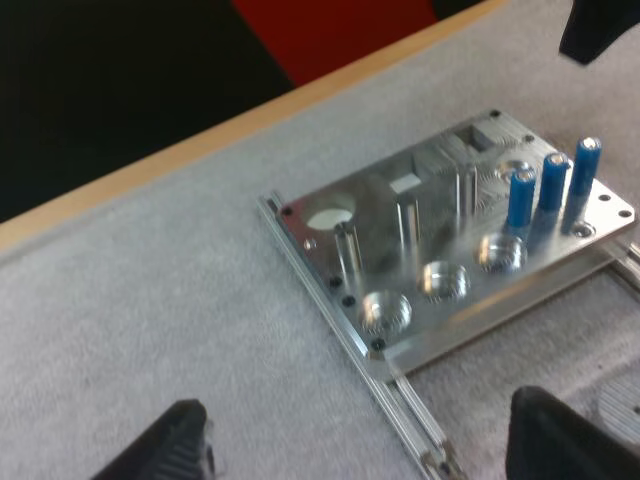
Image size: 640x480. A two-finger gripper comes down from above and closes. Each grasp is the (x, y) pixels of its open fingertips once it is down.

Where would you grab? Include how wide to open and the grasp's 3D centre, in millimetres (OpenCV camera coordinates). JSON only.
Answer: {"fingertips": [[537, 173], [569, 203]], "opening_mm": 41, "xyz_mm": [174, -50, 486]}

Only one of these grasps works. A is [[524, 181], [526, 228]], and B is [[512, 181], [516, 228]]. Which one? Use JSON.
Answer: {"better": "B", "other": "blocked"}

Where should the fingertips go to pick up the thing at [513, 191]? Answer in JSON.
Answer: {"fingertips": [[501, 185], [537, 225]]}

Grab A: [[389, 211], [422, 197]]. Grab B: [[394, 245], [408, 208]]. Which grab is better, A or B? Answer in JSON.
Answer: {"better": "B", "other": "misses"}

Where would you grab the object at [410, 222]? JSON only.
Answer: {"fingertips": [[394, 239], [429, 225]]}

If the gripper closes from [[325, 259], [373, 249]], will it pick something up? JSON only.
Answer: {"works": true}

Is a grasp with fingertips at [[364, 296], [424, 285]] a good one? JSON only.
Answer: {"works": false, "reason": "misses"}

